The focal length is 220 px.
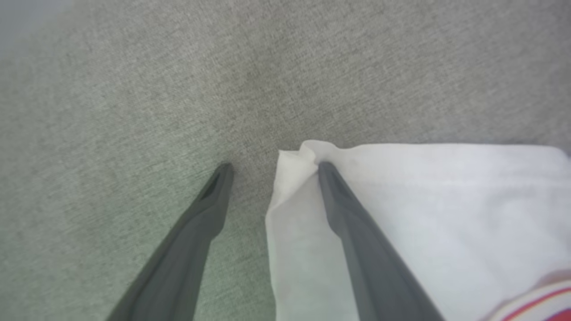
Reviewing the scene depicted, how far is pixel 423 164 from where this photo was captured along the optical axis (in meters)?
0.084

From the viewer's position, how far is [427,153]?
0.274 feet

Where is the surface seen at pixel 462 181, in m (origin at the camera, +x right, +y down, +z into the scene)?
(0.070, 0.011, 0.084)

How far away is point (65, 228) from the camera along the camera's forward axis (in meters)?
0.095

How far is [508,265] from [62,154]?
0.665ft

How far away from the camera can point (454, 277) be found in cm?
8.8

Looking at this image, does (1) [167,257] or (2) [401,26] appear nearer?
(1) [167,257]

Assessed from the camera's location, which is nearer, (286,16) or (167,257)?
(167,257)

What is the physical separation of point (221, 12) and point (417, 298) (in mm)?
116

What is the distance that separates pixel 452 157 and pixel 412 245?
0.130 ft

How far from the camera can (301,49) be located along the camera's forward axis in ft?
0.291

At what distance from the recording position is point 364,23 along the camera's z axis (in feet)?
0.283

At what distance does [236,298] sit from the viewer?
0.311 ft

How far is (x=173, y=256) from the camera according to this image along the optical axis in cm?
6.2

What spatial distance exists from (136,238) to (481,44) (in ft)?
0.557

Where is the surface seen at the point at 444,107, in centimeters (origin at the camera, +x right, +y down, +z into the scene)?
(6.5, -1.9, 8.6)

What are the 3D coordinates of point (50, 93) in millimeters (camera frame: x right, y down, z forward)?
(-103, -26, 88)

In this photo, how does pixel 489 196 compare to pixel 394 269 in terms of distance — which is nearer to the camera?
pixel 394 269

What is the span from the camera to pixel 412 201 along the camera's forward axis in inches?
3.42

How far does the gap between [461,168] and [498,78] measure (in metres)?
0.043
